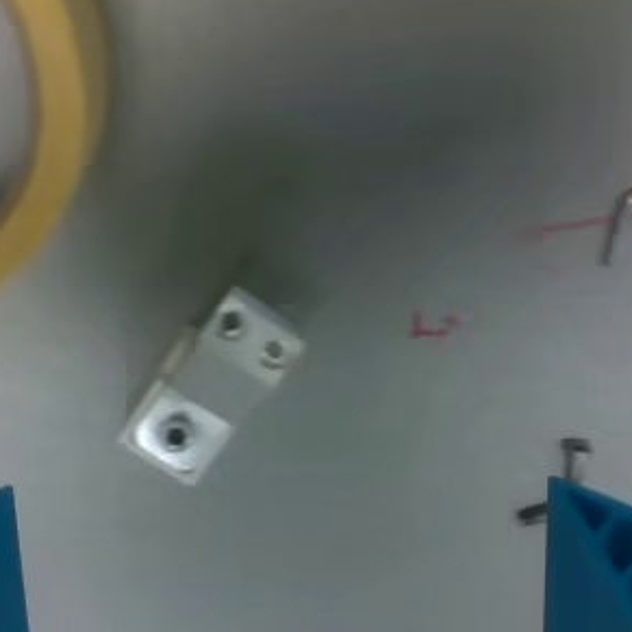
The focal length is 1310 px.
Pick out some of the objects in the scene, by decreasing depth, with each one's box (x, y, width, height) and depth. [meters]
1. small metal screw: [560, 439, 33, 45]; 0.344 m
2. small metal screw: [159, 413, 39, 41]; 0.317 m
3. white metal bracket: [119, 289, 185, 195]; 0.306 m
4. small metal screw: [217, 311, 28, 30]; 0.301 m

